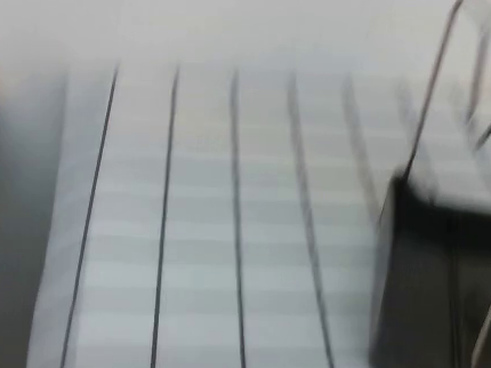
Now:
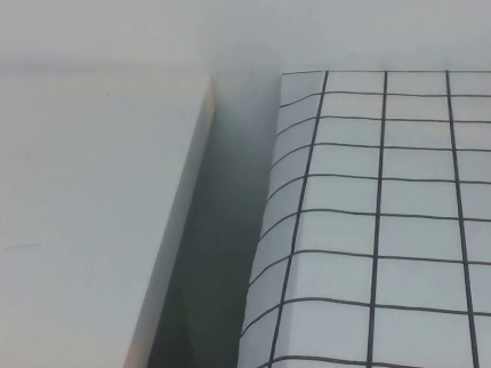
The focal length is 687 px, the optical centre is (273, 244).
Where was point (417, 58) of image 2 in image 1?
[204, 60]
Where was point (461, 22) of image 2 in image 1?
[244, 28]
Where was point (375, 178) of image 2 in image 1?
[160, 198]
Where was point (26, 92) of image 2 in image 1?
out of view
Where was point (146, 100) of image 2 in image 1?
out of view
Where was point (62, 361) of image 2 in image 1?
out of view
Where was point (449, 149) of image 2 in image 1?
[231, 164]
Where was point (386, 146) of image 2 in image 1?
[172, 162]
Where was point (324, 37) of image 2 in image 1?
[109, 35]
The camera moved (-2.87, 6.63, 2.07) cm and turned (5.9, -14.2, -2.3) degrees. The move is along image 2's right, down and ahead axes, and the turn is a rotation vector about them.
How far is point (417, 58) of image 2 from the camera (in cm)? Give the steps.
Same point in image 1: (204, 60)
Lens distortion: small
With the camera's turn undone = (204, 60) rotated by (-5.9, 14.2, 2.3) degrees = (381, 134)
Shift in y = 134 − 58 = 76 px
Pixels from centre = 134 − 244 = -110 px
Depth = (focal length × move down − pixels from centre × move ahead) / shift = (687 × 6.63 − (-110) × 2.07) / 76 = (4554.81 − (-227.7)) / 76 = 4782.51 / 76 = 62.9 cm
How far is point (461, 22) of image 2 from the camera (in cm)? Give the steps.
Same point in image 1: (244, 28)
Lens distortion: small
With the camera's turn undone = (244, 28) rotated by (-5.9, 14.2, 2.3) degrees = (422, 103)
Shift in y = 103 − 22 = 81 px
Pixels from centre = 103 − 244 = -141 px
Depth = (focal length × move down − pixels from centre × move ahead) / shift = (687 × 6.63 − (-141) × 2.07) / 81 = (4554.81 − (-291.87)) / 81 = 4846.68 / 81 = 59.8 cm
